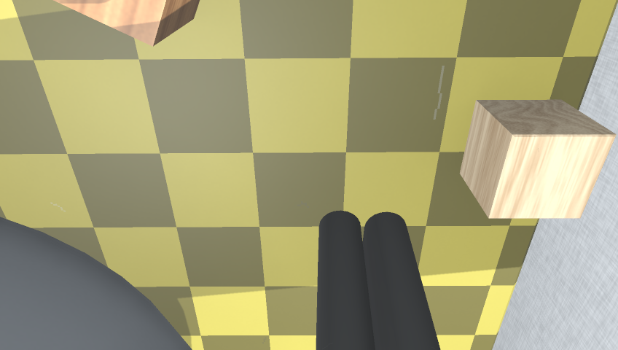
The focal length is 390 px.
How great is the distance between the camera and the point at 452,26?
0.311ft

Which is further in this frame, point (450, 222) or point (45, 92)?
point (450, 222)

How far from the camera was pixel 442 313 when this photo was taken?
0.480ft

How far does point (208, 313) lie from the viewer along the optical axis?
0.482 ft

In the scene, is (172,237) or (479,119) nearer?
(479,119)

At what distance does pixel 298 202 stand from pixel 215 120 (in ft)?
0.11

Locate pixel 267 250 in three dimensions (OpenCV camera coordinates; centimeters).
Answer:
(-1.4, 2.5, 13.1)

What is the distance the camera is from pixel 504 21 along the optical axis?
0.309 ft

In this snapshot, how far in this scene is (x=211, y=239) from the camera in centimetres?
12.9

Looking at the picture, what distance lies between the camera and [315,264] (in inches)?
5.28

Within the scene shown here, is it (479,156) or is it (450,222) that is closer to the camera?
(479,156)

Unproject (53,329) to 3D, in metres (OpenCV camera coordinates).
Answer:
(-0.044, 0.027, 0.068)

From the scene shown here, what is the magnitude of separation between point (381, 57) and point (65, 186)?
9.9cm

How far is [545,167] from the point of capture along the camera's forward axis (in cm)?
8.9

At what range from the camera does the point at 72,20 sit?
0.309 feet

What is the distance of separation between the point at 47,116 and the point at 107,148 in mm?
17

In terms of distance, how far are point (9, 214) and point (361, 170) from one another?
110 millimetres

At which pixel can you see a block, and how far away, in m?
(533, 158), 0.088 m
